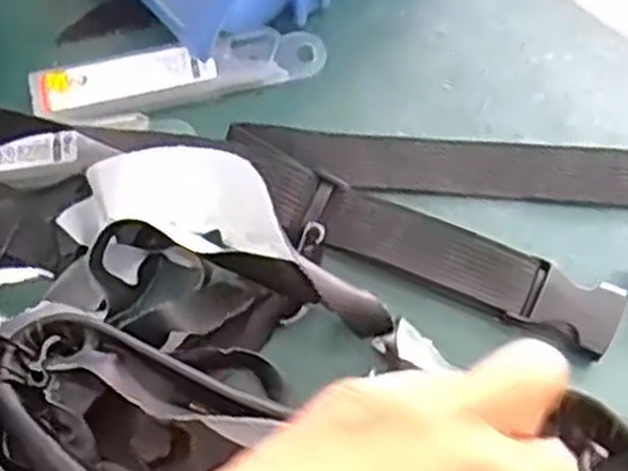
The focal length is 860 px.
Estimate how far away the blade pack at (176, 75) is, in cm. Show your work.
Endpoints: (31, 105), (324, 48)
Physical size ≈ 12.8 cm
Apparent size = √((324 − 31)² + (105 − 48)²) = 298 px
Depth = focal length × physical size / apparent size = 860 × 12.8 / 298 = 36.9 cm
